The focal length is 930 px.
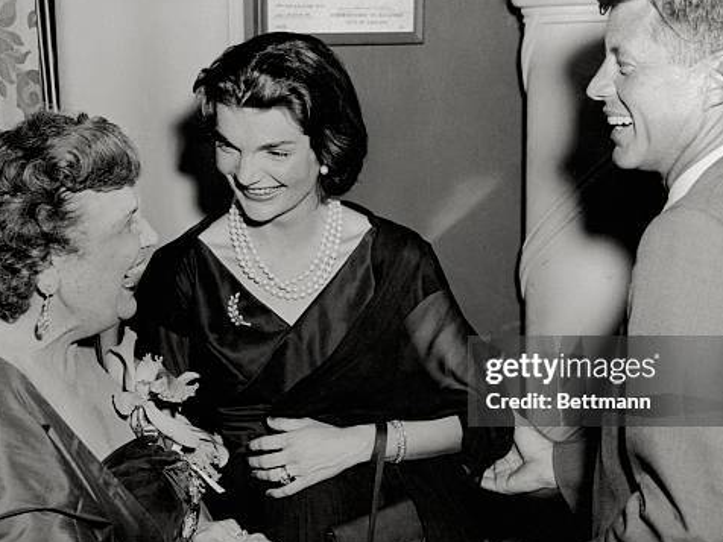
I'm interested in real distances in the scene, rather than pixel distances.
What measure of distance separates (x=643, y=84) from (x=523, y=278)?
1.73 m

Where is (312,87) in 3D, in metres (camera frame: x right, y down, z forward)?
(-0.09, -0.35, 1.76)

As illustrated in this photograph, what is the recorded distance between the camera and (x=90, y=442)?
147cm

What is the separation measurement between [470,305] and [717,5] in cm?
207

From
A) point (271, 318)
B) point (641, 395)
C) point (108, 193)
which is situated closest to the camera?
point (641, 395)

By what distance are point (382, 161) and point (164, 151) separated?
2.44ft

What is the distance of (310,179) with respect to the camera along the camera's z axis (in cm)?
185

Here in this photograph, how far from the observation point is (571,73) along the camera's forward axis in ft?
9.00

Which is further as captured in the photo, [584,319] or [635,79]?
[584,319]

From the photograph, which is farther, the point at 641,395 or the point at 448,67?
the point at 448,67

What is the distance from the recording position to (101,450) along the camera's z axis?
1.49 meters

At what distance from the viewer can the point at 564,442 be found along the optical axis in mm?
1725

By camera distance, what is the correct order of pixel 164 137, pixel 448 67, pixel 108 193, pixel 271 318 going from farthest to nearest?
1. pixel 448 67
2. pixel 164 137
3. pixel 271 318
4. pixel 108 193

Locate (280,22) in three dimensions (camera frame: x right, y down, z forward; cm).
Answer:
(-23, -72, 268)

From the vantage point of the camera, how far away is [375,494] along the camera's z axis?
174cm

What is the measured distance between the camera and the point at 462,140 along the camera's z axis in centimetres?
306

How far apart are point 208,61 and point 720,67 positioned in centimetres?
166

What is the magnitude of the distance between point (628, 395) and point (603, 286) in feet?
5.18

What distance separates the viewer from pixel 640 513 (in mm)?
1162

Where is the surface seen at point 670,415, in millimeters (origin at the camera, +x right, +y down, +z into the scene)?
(369, 172, 1099)

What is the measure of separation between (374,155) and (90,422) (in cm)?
165

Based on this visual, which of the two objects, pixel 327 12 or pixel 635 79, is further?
pixel 327 12

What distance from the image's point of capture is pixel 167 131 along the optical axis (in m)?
2.53
